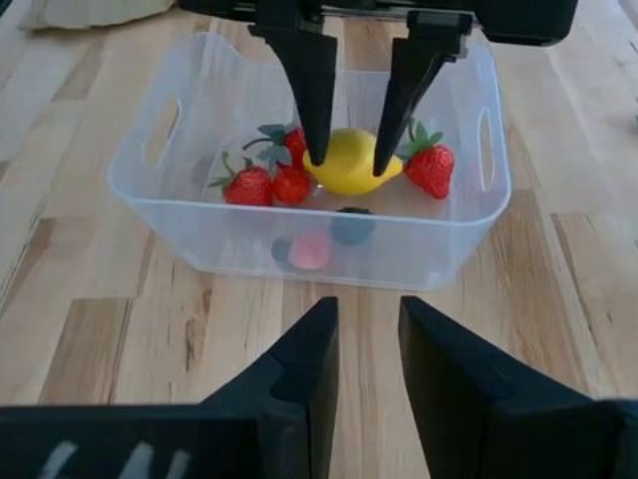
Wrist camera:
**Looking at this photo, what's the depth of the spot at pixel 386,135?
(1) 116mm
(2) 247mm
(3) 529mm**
2

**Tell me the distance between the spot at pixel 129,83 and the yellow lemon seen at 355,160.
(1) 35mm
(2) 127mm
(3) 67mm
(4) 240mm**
4

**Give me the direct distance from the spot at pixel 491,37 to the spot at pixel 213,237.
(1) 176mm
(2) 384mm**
1

